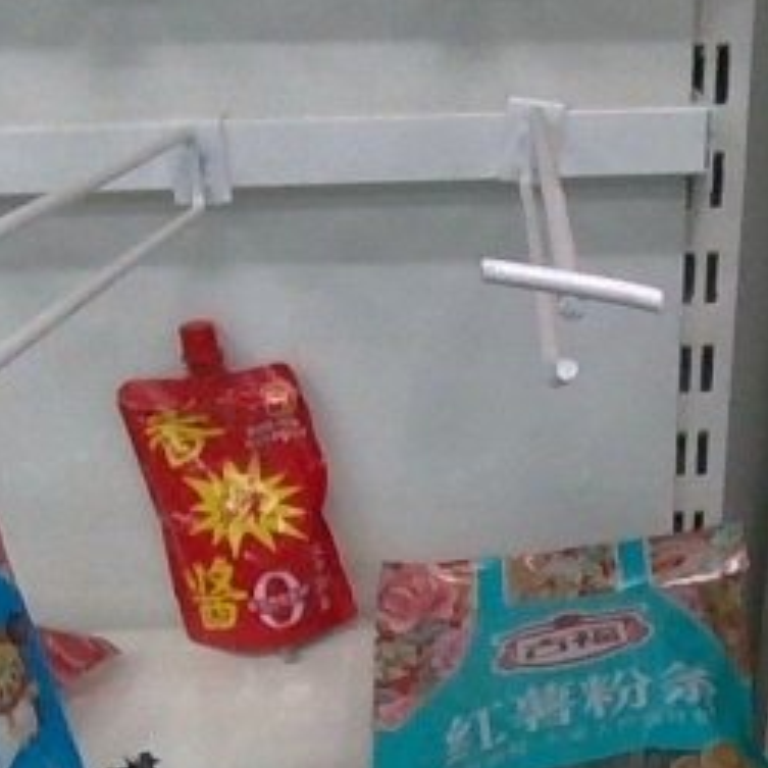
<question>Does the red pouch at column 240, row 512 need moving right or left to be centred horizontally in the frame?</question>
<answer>right</answer>
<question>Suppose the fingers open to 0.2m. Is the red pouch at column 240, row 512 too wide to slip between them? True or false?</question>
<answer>false</answer>
